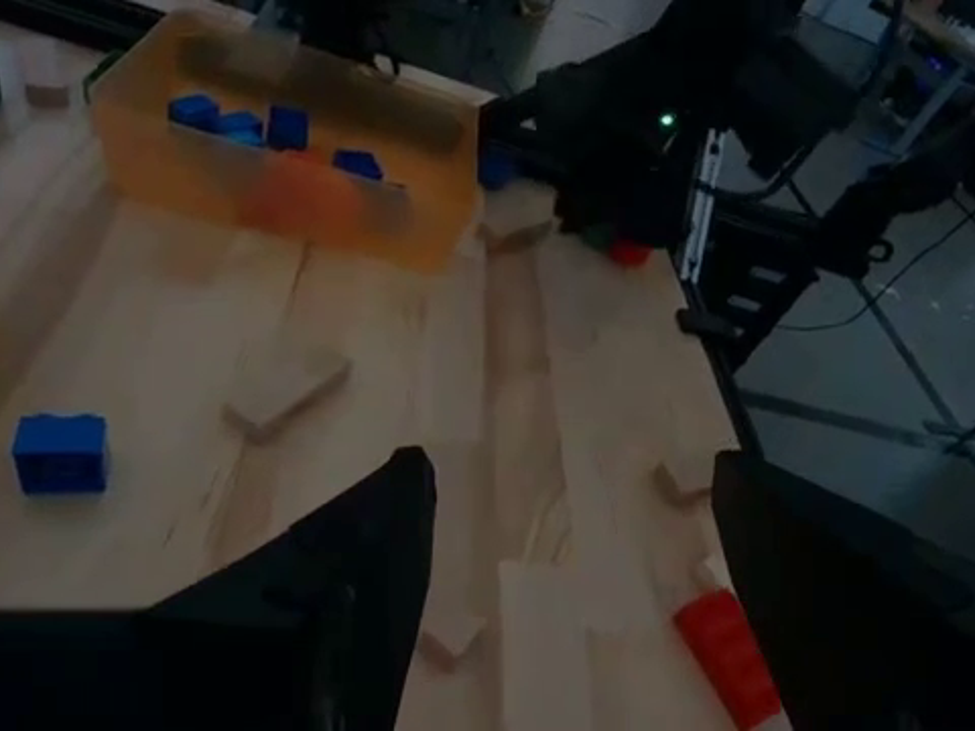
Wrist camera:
[INFO] fingertips to the wooden block at [283, 382]: 12 inches.
